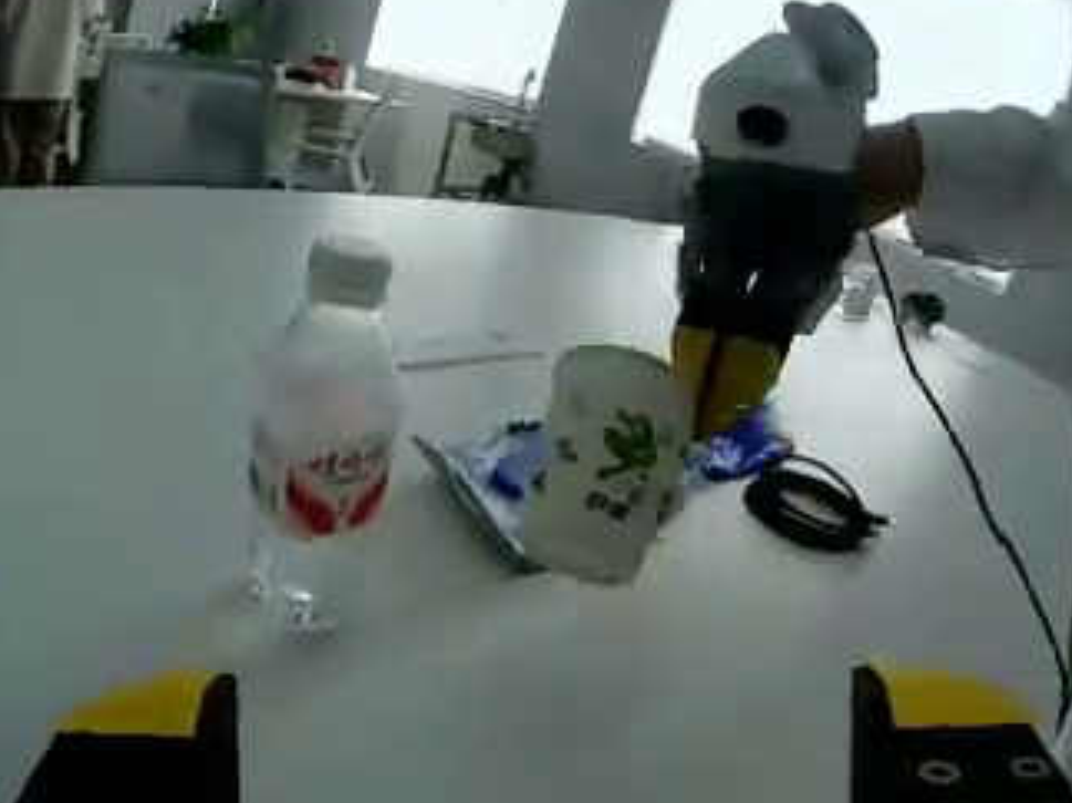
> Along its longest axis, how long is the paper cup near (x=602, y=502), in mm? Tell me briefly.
Looks like 90mm.
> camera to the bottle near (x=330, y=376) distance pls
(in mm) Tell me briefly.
Estimated at 248mm.
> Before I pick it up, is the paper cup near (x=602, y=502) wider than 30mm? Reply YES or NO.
YES
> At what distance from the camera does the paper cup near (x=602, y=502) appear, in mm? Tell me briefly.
Close to 258mm.
